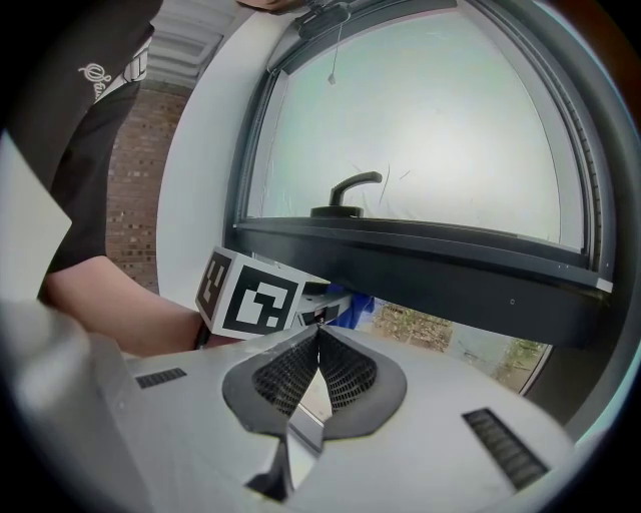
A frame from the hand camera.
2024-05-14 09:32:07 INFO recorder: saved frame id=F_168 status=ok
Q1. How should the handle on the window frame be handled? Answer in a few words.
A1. Grip it firmly and turn gently.

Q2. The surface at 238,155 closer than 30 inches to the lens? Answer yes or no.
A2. yes

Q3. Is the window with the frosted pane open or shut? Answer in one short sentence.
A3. The window is open, with a gap below its frame showing the outside.

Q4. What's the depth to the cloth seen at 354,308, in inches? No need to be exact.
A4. 9

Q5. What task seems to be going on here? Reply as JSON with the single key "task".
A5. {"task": "opening or closing a window"}

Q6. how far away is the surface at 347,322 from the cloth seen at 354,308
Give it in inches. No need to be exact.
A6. 1

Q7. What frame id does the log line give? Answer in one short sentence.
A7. The frame id is F_168.

